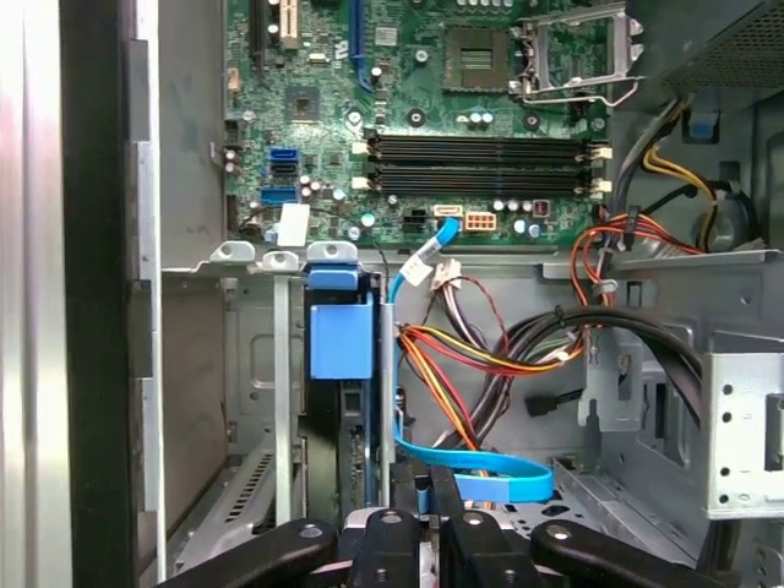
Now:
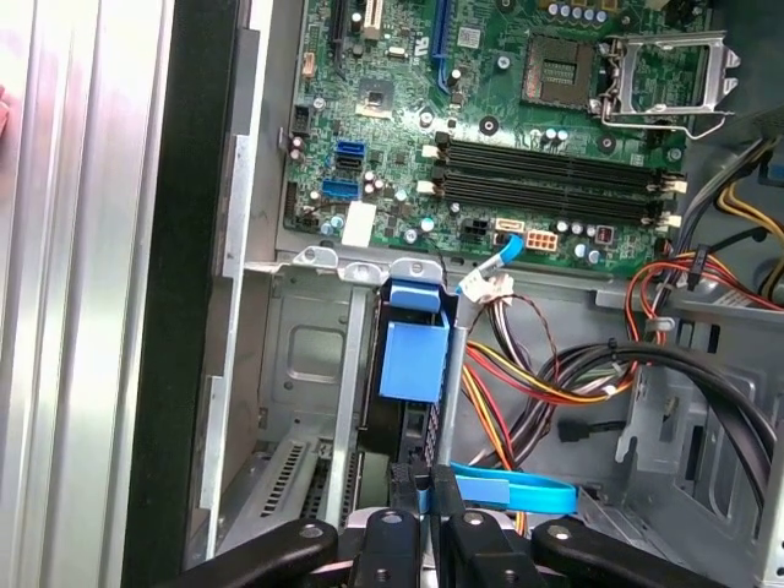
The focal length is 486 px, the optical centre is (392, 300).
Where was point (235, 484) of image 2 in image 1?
[205, 498]
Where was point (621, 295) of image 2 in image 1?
[566, 265]
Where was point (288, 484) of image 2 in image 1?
[255, 489]
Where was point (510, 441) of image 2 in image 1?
[469, 419]
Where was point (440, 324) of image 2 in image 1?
[364, 302]
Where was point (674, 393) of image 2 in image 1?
[625, 352]
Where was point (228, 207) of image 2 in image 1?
[137, 212]
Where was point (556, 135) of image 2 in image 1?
[482, 119]
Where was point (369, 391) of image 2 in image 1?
[303, 376]
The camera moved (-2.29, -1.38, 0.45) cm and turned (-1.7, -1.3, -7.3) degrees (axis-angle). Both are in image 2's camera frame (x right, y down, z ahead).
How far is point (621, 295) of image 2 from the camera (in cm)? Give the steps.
Match in image 1: (566, 265)
Lens distortion: small
With the camera's turn undone = (566, 265) rotated by (1.7, 1.3, 7.3) degrees = (583, 274)
Shift in x = 583 - 621 = -38 px
Pixels from centre = 583 - 392 = 191 px
Depth = (focal length * move right - pixels from centre * move ahead) / shift = (486 * (-2.29) - 191 * 0.45) / (-38) = (-1112.94 - 85.95) / (-38) = -1198.89 / (-38) = 31.5 cm
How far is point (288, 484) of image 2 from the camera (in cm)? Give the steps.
Match in image 1: (255, 489)
Lens distortion: small
With the camera's turn undone = (255, 489) rotated by (1.7, 1.3, 7.3) degrees = (247, 454)
Shift in x = 247 - 288 = -41 px
Pixels from centre = 247 - 392 = -145 px
Depth = (focal length * move right - pixels from centre * move ahead) / shift = (486 * (-2.29) - (-145) * 0.45) / (-41) = (-1112.94 - (-65.25)) / (-41) = -1047.69 / (-41) = 25.6 cm
